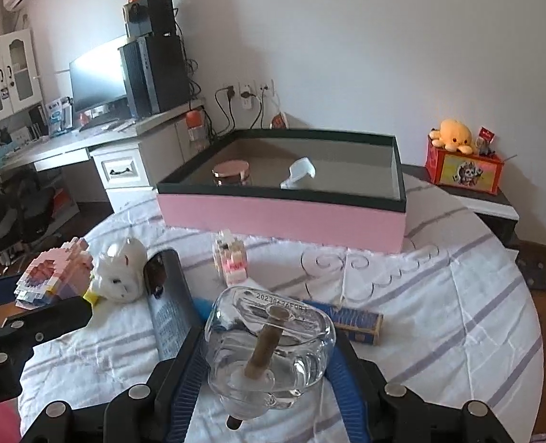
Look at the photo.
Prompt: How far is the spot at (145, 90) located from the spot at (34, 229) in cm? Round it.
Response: The direct distance between the spot at (145, 90) and the spot at (34, 229) works out to 108 centimeters.

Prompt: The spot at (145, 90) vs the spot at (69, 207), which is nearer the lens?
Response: Between the spot at (69, 207) and the spot at (145, 90), the nearer to the camera turns out to be the spot at (145, 90).

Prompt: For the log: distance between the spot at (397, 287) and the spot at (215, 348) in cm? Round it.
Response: Between the spot at (397, 287) and the spot at (215, 348), the distance is 19 centimeters.

